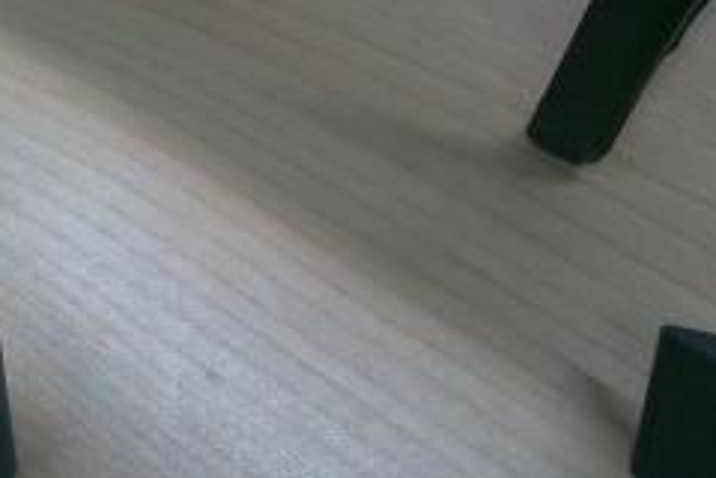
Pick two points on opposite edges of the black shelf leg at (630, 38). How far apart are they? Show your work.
Real size ≈ 1.8 cm
Edge pixels: (589, 10), (660, 59)
Size in pixels = √((660 - 589)² + (59 - 10)²) = 86 px
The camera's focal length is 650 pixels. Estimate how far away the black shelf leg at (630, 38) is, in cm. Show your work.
Depth = focal length · real size / size in pixels = 650 · 1.8 / 86 = 13.6 cm
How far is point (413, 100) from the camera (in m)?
0.17
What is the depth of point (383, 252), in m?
0.15
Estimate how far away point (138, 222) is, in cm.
15.4
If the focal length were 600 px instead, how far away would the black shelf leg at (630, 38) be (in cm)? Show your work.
Depth = focal length · real size / size in pixels = 600 · 1.8 / 86 = 12.6 cm
